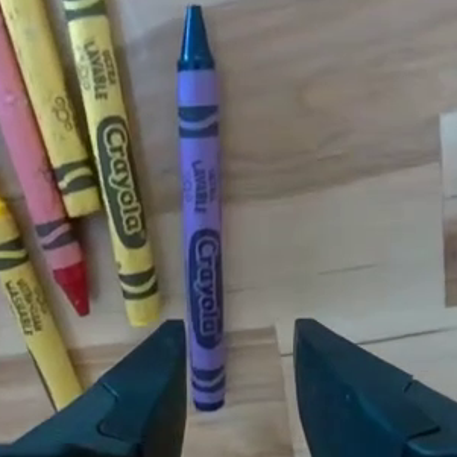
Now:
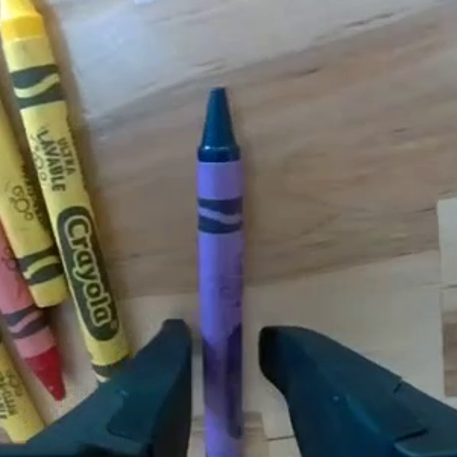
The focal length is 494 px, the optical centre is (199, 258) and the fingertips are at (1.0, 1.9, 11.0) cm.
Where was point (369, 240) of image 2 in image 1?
[378, 153]
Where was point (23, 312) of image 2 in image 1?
[55, 223]
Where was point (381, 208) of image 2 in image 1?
[389, 123]
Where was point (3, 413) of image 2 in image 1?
[29, 329]
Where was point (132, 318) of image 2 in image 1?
[159, 232]
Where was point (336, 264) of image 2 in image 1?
[347, 177]
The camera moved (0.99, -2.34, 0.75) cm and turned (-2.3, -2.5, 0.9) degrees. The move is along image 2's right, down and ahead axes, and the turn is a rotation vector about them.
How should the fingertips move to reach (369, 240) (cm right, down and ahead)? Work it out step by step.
Match in image 1: (378, 153)
Lens distortion: small
Corrected for the turn = (378, 153) rotated by (2.3, 2.5, -0.9) degrees = (403, 127)
Parallax in y = 127 - 240 = -113 px
Pixels from centre = 127 - 258 = -131 px
Depth = (focal length * move down - pixels from centre * move ahead) / parallax = (494 * (-2.34) - (-131) * 0.75) / (-113) = (-1155.96 - (-98.25)) / (-113) = -1057.71 / (-113) = 9.4 cm
Right of the camera = (x - centre x) * depth / focal length = (369 - 199) * 9.4 / 494 = 3.2 cm
Down from the camera = (y - centre y) * depth / focal length = (240 - 258) * 9.4 / 494 = -0.3 cm
From the fingertips = (right, down, depth) - fingertips = (3.2, -0.3, 9.4) - (1.0, 1.9, 11.0) = (2.2, -2.2, -1.6) cm
Between the fingers? no
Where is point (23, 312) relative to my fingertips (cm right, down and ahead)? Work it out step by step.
Match in image 1: (55, 223)
Lens distortion: small
Corrected for the turn = (55, 223) rotated by (2.3, 2.5, -0.9) degrees = (77, 206)
Parallax in y = 206 - 312 = -106 px
Pixels from centre = 206 - 258 = -52 px
Depth = (focal length * move down - pixels from centre * move ahead) / parallax = (494 * (-2.34) - (-52) * 0.75) / (-106) = (-1155.96 - (-39)) / (-106) = -1116.96 / (-106) = 10.5 cm
Right of the camera = (x - centre x) * depth / focal length = (23 - 199) * 10.5 / 494 = -3.7 cm
Down from the camera = (y - centre y) * depth / focal length = (312 - 258) * 10.5 / 494 = 1.1 cm
From the fingertips = (right, down, depth) - fingertips = (-3.7, 1.1, 10.5) - (1.0, 1.9, 11.0) = (-4.7, -0.8, -0.5) cm
Between the fingers? maybe
